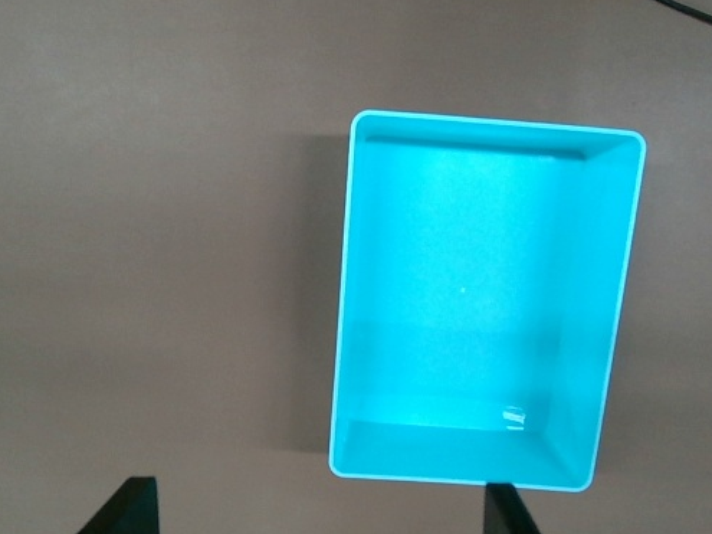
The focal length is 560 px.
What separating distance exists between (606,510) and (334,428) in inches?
13.80

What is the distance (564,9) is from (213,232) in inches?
16.07

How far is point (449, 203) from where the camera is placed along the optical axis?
56.5 cm

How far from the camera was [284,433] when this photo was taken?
59.9cm

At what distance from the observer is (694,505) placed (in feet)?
1.976

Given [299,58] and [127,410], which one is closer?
[299,58]

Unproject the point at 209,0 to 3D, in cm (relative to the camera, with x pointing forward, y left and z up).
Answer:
(54.4, 14.1, 25.6)

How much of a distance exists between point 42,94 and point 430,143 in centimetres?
38.7

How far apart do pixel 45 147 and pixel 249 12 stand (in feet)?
0.802

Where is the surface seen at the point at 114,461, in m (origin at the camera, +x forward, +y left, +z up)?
(0.605, 0.266, -0.214)

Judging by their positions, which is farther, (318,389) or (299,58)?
(318,389)

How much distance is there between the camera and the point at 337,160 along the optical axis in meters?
0.562

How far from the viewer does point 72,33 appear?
1.801ft

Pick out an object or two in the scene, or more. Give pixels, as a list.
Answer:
- cyan bin (345,287)

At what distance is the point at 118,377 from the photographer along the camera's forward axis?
593mm

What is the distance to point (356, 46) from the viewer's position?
547 mm

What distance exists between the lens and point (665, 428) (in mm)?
592

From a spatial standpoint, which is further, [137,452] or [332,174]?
[137,452]
